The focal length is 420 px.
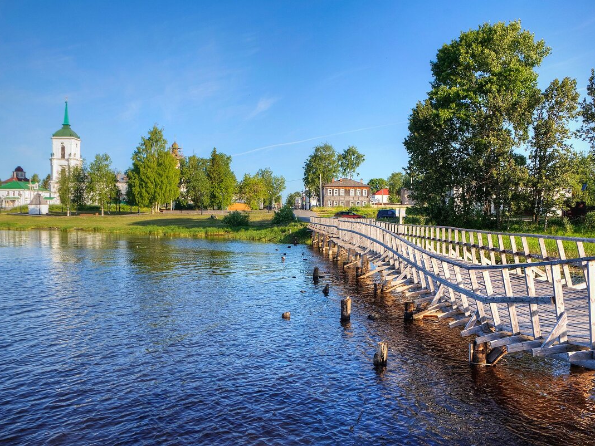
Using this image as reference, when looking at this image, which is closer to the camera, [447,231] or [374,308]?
[374,308]

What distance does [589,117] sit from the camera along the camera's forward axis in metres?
33.2

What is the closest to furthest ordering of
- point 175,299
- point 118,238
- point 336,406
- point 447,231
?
point 336,406 < point 175,299 < point 447,231 < point 118,238

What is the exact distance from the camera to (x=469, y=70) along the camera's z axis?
3617 centimetres

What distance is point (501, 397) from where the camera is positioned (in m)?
9.46

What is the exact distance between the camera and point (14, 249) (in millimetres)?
41263

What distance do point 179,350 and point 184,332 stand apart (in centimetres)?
202

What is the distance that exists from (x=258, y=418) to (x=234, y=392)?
147 cm

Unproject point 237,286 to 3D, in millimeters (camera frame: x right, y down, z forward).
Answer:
(-3444, 3660, 24105)

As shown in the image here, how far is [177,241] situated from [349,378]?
4485cm

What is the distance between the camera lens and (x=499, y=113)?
1293 inches

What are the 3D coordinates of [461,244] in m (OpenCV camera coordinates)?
(7.96, 1.03, 20.14)

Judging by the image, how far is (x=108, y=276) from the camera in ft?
89.3

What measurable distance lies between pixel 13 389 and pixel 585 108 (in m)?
40.4

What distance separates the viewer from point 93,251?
132ft

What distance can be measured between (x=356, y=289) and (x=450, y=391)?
12.7m

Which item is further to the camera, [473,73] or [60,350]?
[473,73]

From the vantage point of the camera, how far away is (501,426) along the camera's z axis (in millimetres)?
8340

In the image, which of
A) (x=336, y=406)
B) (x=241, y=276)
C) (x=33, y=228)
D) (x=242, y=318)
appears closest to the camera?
(x=336, y=406)

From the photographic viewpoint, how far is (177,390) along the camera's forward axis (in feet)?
34.2

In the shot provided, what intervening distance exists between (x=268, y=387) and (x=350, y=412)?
2.38 meters

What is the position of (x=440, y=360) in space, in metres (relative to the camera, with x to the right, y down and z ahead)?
(4.02, 3.88, 11.69)

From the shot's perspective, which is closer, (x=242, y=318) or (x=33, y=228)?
(x=242, y=318)
